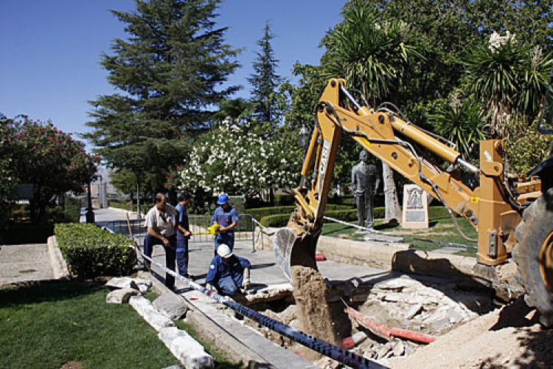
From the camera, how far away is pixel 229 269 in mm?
7426

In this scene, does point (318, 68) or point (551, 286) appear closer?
point (551, 286)

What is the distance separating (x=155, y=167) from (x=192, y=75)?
684 cm

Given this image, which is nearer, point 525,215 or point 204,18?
point 525,215

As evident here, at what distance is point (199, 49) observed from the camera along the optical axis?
103 feet

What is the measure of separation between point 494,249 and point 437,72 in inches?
782

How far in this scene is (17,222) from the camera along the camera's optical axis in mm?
20703

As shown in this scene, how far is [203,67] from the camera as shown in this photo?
3083cm

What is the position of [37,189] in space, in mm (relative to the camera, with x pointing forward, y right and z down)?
(18500, -9959, 199)

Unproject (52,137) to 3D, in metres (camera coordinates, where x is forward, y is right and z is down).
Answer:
(18.47, -9.30, -1.95)

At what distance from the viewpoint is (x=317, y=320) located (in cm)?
728

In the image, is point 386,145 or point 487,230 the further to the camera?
point 386,145

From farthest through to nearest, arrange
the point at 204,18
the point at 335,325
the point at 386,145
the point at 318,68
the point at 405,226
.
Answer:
the point at 204,18 → the point at 318,68 → the point at 405,226 → the point at 335,325 → the point at 386,145

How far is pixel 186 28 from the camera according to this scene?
3153 cm

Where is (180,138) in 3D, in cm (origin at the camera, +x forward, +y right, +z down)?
(2980, -645, -309)

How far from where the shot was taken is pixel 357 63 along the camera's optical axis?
598 inches

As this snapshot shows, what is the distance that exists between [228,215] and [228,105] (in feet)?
80.8

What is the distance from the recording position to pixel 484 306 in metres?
6.96

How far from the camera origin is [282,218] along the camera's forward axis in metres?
16.9

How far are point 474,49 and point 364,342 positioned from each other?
1221 centimetres

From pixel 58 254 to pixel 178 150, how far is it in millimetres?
17130

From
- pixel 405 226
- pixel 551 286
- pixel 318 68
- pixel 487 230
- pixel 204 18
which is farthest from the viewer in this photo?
pixel 204 18

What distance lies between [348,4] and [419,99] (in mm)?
7507
